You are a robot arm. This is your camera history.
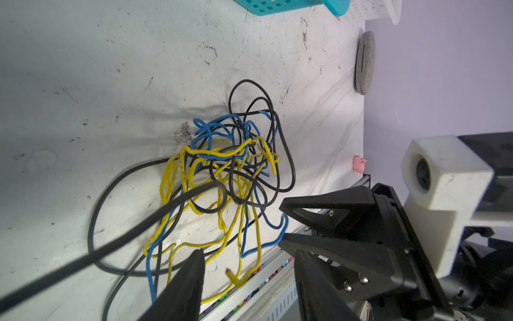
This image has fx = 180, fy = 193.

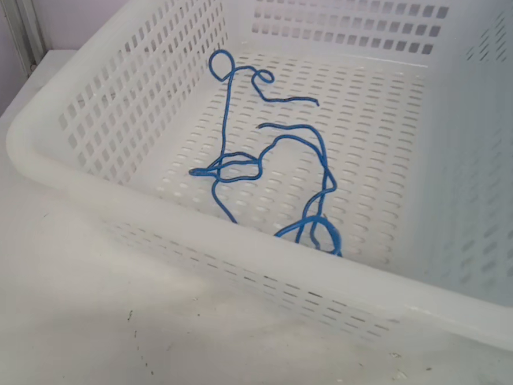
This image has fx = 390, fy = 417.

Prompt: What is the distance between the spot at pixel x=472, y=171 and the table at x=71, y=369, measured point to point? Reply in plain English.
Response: The real-world distance between the spot at pixel x=472, y=171 and the table at x=71, y=369 is approximately 26.0 cm.

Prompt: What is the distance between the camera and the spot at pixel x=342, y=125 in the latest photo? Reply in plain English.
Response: The z-distance from the camera to the spot at pixel x=342, y=125 in the latest photo is 36.9 cm.

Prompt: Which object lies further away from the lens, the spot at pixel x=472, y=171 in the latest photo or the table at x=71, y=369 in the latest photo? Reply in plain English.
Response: Out of the spot at pixel x=472, y=171 in the latest photo and the table at x=71, y=369 in the latest photo, the one further from the camera is the spot at pixel x=472, y=171 in the latest photo.

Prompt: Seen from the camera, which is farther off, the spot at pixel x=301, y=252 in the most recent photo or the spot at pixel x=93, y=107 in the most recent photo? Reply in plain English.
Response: Looking at the spot at pixel x=301, y=252 in the most recent photo and the spot at pixel x=93, y=107 in the most recent photo, the one further back is the spot at pixel x=93, y=107 in the most recent photo.

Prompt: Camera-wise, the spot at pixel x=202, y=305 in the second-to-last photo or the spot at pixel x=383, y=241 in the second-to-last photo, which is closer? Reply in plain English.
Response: Depth-wise, of the spot at pixel x=202, y=305 in the second-to-last photo and the spot at pixel x=383, y=241 in the second-to-last photo, the nearer is the spot at pixel x=383, y=241 in the second-to-last photo.

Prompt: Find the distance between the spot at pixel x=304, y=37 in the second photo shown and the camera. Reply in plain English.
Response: Relative to the camera, the spot at pixel x=304, y=37 in the second photo shown sits at a depth of 44.1 cm.

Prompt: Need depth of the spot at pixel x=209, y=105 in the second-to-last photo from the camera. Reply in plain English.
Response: The camera is separated from the spot at pixel x=209, y=105 in the second-to-last photo by 20.3 cm.

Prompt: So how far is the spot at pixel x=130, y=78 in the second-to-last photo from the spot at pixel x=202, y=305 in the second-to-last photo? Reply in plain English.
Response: As the crow flies, the spot at pixel x=130, y=78 in the second-to-last photo to the spot at pixel x=202, y=305 in the second-to-last photo is 23.9 cm.

